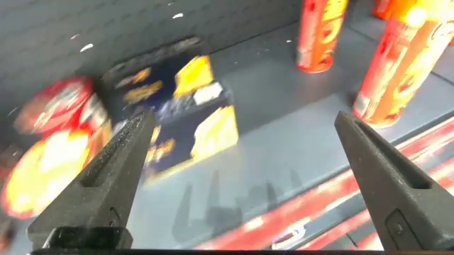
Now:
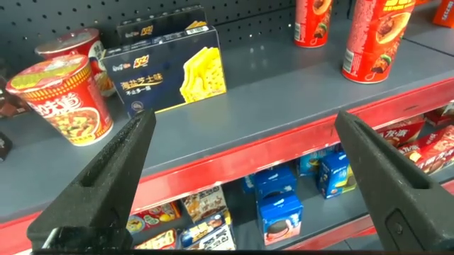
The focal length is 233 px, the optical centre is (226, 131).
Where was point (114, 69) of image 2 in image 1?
hidden
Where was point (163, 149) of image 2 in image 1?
[187, 226]
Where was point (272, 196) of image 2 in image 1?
hidden
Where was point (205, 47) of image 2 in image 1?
[218, 108]
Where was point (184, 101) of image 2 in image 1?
[196, 158]
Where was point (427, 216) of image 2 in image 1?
on the gripper
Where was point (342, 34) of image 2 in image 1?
[345, 50]
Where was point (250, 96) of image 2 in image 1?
[263, 146]
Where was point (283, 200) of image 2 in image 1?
hidden
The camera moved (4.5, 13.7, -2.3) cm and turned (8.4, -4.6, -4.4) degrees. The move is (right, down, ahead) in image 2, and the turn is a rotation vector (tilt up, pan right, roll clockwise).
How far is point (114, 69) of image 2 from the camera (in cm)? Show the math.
In image 1: hidden, so can't triangulate
Depth by eye ≈ 30.8 cm
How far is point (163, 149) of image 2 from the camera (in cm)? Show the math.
In image 1: (187, 226)
Lens distortion: small
With the camera's turn undone = (187, 226) rotated by (-8.4, 4.6, 4.4) degrees = (195, 264)
Disparity in y = 264 - 149 = 115 px
Pixels from centre = 264 - 131 = 133 px
Depth = (focal length * move down - pixels from centre * move ahead) / disparity = (233 * 13.7 - 133 * (-2.3)) / 115 = (3192.1 - (-305.9)) / 115 = 3498 / 115 = 30.4 cm
